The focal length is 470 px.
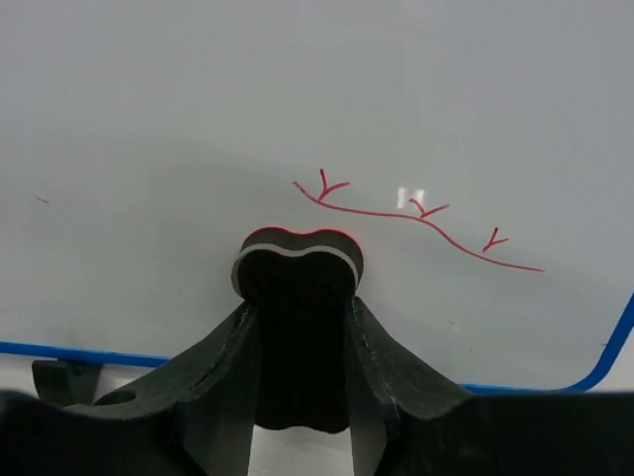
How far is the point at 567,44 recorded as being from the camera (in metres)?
0.122

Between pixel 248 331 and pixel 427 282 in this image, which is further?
pixel 427 282

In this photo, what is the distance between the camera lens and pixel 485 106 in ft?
0.428

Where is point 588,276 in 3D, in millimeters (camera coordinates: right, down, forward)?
(90, 13, 152)

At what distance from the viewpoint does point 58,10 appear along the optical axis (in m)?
0.123

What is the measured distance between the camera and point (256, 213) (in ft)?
0.480

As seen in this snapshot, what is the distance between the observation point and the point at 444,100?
13.0 centimetres

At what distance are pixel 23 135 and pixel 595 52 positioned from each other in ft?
0.535

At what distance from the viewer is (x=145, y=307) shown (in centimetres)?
16.5

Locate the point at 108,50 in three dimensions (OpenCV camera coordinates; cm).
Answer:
(-5.7, -5.1, 12.7)

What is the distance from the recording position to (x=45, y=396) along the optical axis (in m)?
0.174

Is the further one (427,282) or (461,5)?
(427,282)

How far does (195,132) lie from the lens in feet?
0.447

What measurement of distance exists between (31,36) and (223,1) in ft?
0.176

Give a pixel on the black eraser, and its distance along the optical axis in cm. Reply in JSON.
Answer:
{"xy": [298, 265], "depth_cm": 13.5}

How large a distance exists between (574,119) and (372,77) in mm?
58
